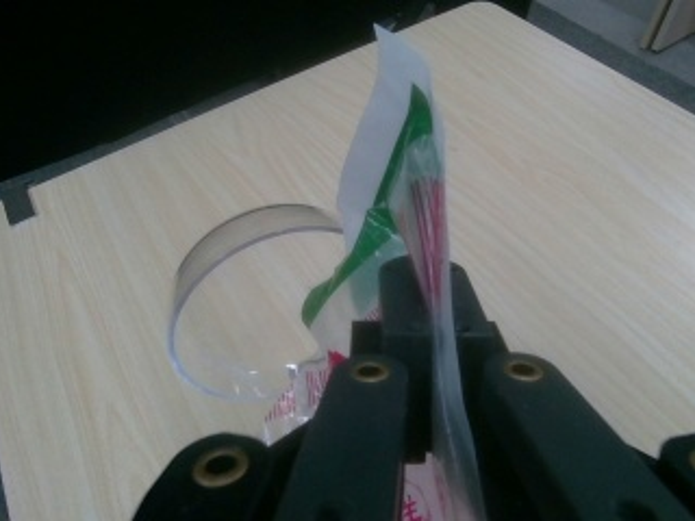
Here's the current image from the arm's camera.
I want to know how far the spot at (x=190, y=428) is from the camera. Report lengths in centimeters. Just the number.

29.4

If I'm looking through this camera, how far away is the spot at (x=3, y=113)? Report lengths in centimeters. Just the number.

83.8

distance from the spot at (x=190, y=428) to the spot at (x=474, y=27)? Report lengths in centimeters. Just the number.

48.3

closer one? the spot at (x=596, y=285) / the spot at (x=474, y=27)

spot at (x=596, y=285)

